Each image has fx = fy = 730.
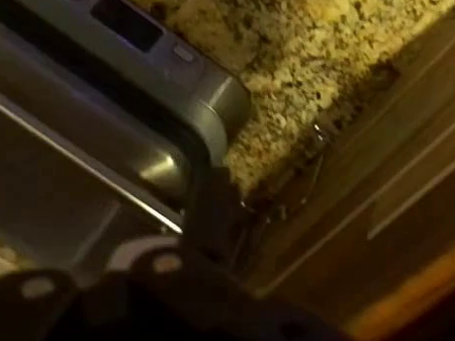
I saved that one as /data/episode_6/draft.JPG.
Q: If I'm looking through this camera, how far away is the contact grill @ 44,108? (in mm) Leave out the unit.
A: 636
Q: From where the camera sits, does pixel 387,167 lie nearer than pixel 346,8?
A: Yes.
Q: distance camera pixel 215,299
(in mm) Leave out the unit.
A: 108
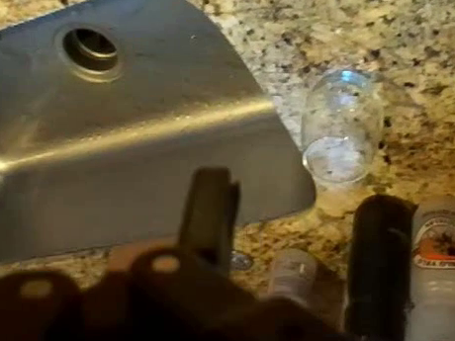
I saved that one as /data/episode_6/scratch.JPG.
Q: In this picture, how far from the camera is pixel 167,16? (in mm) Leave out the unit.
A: 1116
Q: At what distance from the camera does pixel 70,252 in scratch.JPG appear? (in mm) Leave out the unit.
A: 1205
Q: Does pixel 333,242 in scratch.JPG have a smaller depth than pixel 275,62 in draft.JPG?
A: No.
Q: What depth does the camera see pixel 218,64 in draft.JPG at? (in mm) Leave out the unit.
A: 720
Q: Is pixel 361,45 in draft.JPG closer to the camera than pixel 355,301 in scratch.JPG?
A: Yes.
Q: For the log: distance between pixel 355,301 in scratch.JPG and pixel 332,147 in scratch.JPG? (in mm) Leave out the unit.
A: 179
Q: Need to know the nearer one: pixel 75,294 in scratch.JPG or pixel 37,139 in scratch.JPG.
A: pixel 75,294 in scratch.JPG
